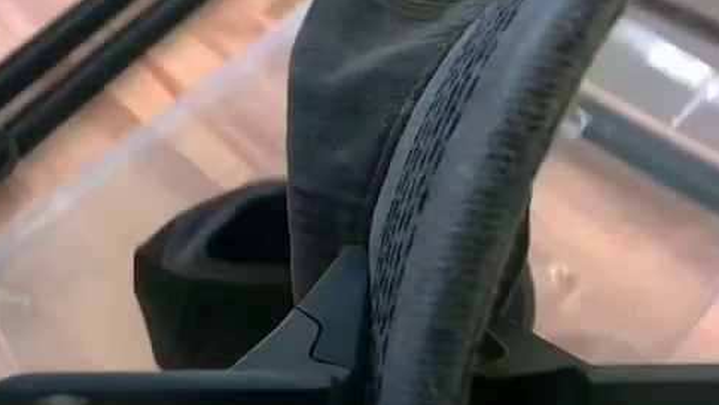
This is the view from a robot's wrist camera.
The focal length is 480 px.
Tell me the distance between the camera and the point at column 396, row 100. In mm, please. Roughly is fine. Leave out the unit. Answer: 128
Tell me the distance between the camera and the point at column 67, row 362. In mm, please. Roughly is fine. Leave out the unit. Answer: 299
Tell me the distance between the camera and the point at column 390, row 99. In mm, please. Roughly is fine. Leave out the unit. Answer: 129
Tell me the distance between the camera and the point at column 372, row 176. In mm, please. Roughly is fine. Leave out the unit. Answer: 125
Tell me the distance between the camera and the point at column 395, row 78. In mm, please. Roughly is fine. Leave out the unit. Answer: 130
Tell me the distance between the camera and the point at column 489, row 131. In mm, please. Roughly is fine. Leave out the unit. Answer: 63
